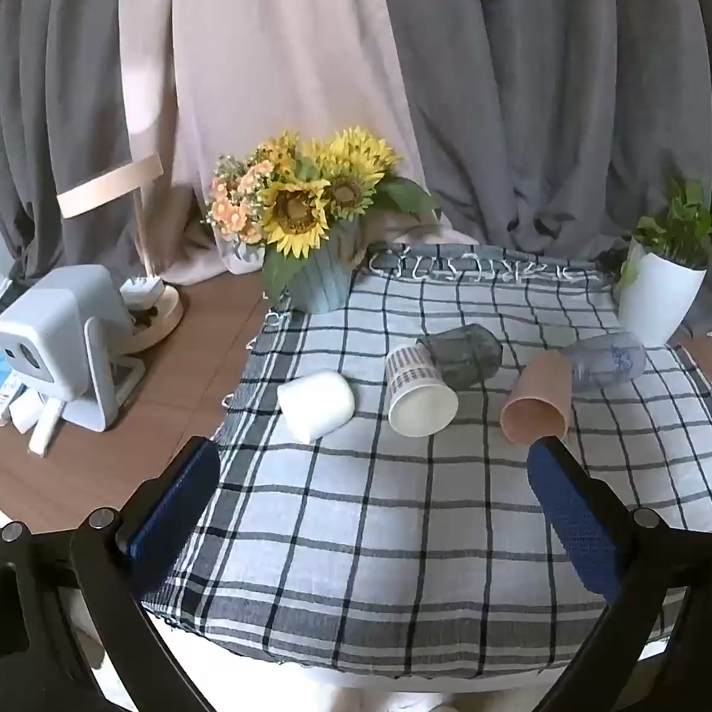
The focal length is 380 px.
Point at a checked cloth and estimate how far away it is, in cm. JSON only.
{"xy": [362, 550], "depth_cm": 29.5}
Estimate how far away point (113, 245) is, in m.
0.699
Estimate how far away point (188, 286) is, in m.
0.687
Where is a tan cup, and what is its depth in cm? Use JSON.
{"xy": [549, 393], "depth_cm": 34.4}
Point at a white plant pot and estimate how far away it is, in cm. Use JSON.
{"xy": [654, 305], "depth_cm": 45.4}
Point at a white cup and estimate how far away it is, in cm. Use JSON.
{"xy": [423, 404], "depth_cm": 37.4}
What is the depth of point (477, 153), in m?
0.526
